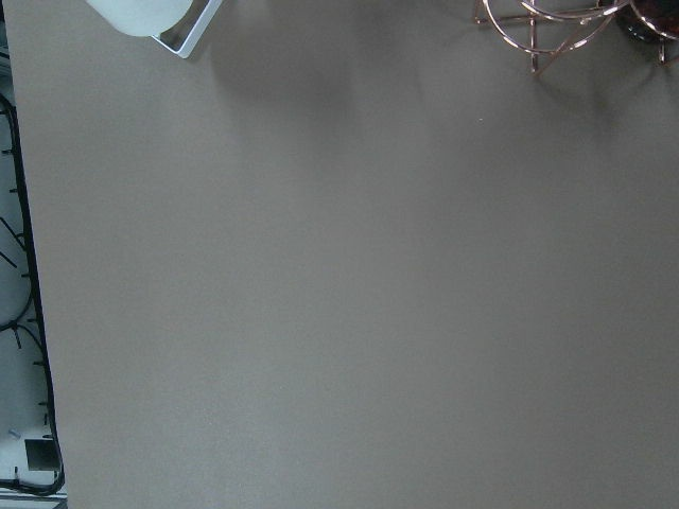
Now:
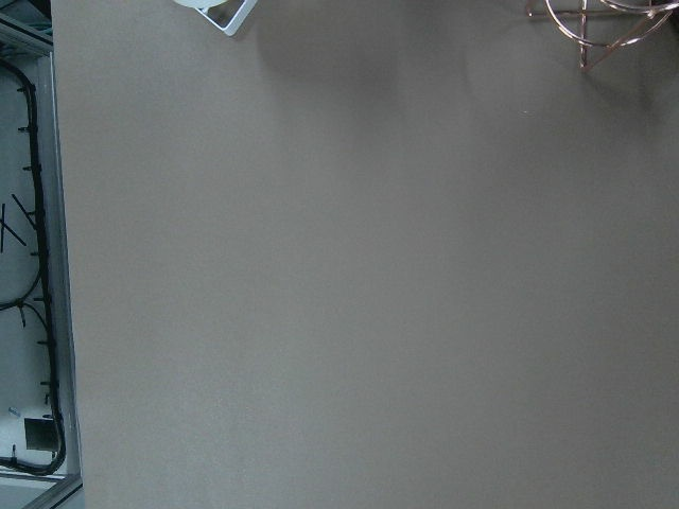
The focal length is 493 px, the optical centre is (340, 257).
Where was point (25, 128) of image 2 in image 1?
[10, 151]
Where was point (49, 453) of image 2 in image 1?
[51, 473]
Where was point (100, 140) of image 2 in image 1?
[63, 168]
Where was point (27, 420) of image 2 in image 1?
[27, 441]
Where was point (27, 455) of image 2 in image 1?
[29, 476]
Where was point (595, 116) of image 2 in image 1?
[550, 119]
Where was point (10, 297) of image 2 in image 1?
[3, 320]
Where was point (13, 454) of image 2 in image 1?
[15, 476]
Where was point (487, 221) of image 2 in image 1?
[449, 230]
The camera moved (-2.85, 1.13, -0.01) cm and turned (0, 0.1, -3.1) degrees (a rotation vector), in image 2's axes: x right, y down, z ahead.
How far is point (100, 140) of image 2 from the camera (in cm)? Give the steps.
Match in image 1: (63, 168)
Lens distortion: small
Corrected for the turn = (63, 168) rotated by (0, -0.1, 3.1) degrees = (67, 153)
Disparity in x = 67 - 100 = -33 px
Pixels from centre = 67 - 340 = -273 px
Depth = (focal length * move right - pixels from centre * move ahead) / disparity = (493 * (-2.85) - (-273) * (-0.01)) / (-33) = (-1405.05 - 2.73) / (-33) = -1407.78 / (-33) = 42.7 cm
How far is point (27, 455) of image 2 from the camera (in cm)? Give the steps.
Match in image 1: (29, 476)
Lens distortion: small
Corrected for the turn = (29, 476) rotated by (0, -0.1, 3.1) degrees = (16, 459)
Disparity in x = 16 - 27 = -11 px
Pixels from centre = 16 - 340 = -324 px
Depth = (focal length * move right - pixels from centre * move ahead) / disparity = (493 * (-2.85) - (-324) * (-0.01)) / (-11) = (-1405.05 - 3.24) / (-11) = -1408.29 / (-11) = 128.0 cm
